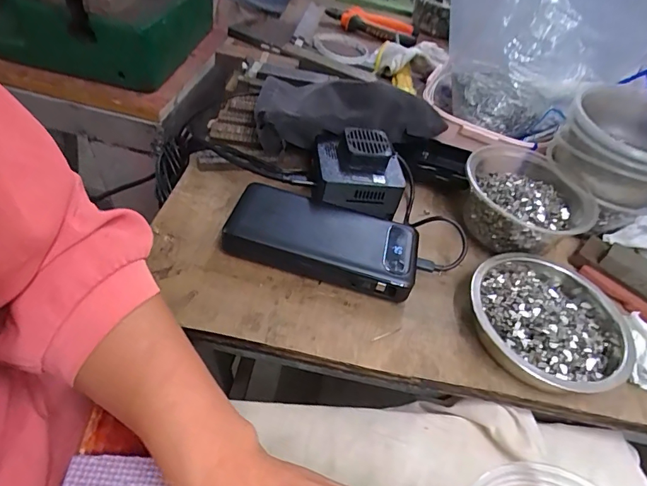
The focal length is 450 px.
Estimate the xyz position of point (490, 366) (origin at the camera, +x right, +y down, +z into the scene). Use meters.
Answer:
(0.125, 0.092, 0.333)

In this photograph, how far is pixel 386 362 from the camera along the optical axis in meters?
0.32

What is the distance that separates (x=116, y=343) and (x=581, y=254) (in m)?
0.40

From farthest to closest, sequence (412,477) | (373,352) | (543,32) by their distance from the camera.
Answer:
(543,32) → (373,352) → (412,477)

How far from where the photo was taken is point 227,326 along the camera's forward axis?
0.32 m

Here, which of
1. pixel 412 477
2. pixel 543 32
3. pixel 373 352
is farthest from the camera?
pixel 543 32

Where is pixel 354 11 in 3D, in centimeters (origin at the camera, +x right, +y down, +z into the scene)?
(5.7, -42.4, 81.5)

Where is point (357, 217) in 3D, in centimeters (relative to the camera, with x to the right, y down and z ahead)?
(2.9, -2.2, 38.8)

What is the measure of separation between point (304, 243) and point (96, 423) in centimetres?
18.8

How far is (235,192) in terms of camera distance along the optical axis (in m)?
0.42

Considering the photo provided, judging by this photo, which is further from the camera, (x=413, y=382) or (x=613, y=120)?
(x=613, y=120)

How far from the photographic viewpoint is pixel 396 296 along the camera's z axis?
0.35 metres

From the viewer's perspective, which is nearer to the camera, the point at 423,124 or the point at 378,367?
the point at 378,367

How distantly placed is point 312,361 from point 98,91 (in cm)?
45.0

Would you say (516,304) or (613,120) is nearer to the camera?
(516,304)

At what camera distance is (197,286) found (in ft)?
1.10

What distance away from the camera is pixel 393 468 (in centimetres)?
29.2

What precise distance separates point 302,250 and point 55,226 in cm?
16.7

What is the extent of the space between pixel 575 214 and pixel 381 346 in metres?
0.23

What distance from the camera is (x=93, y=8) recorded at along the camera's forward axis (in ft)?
1.70

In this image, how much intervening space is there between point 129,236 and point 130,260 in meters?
0.02

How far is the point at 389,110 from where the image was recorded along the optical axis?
0.45 meters

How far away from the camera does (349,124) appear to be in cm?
42.3
